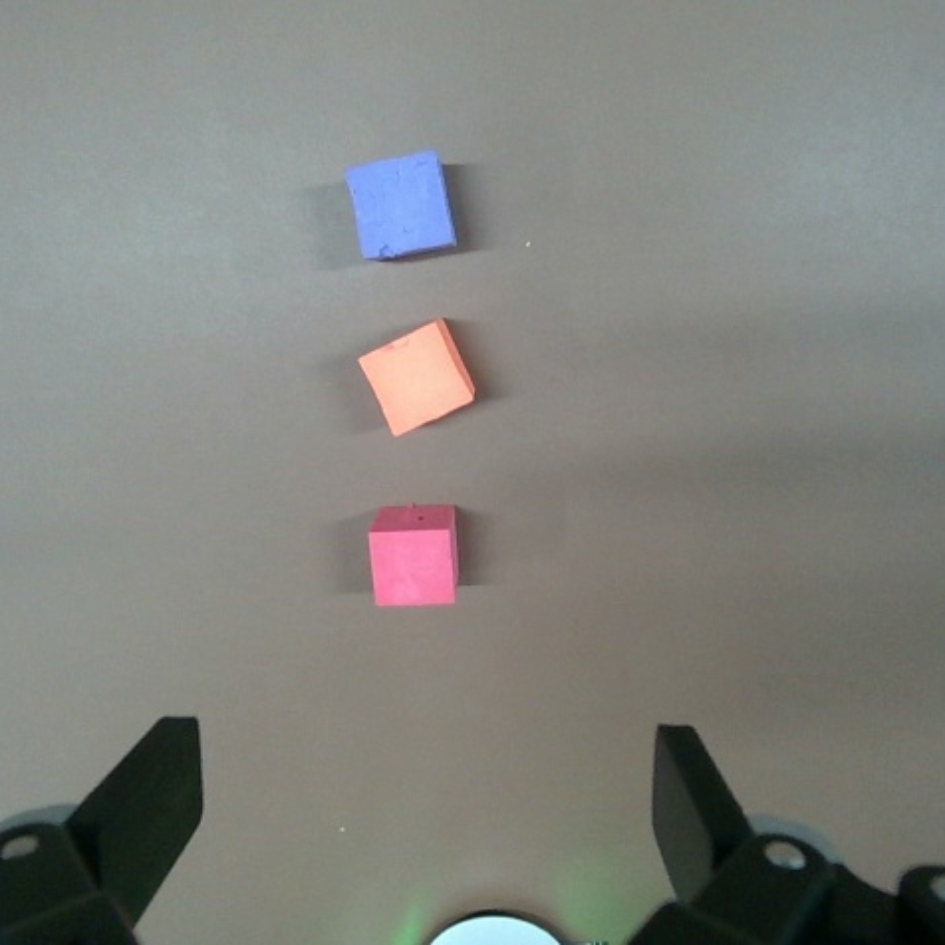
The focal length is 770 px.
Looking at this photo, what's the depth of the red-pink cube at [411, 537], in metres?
approximately 0.565m
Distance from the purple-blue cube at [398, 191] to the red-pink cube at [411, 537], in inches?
approximately 9.4in
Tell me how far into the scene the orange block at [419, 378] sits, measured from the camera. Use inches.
approximately 21.4in
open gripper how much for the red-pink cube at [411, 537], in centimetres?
approximately 6.6cm
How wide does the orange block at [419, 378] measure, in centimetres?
approximately 6.5cm
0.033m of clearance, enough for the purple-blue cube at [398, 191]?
no
